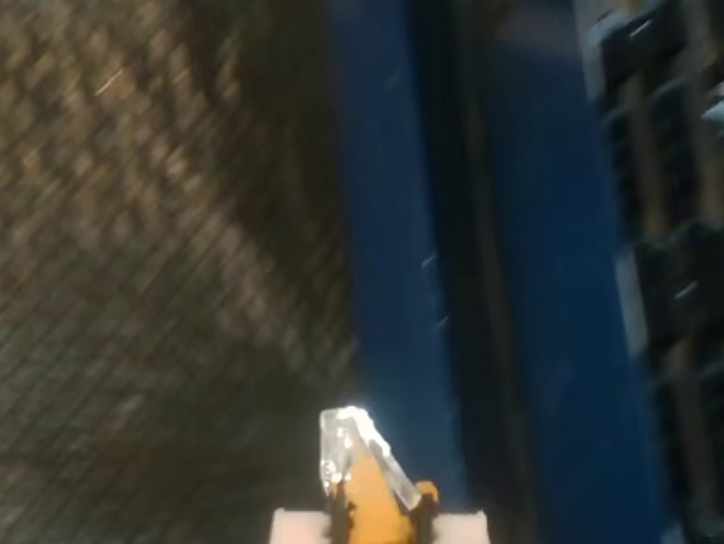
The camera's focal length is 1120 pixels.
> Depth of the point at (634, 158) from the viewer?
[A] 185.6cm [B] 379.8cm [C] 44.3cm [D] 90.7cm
C
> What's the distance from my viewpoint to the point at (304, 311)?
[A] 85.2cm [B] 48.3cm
B
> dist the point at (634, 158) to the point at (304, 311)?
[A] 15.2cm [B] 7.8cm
A
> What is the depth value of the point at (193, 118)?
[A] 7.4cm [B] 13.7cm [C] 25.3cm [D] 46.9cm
D
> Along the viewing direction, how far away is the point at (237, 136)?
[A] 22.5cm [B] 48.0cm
B
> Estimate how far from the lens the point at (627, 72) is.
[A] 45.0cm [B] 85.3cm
A
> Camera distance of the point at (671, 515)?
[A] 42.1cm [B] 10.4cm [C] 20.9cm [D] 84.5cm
A
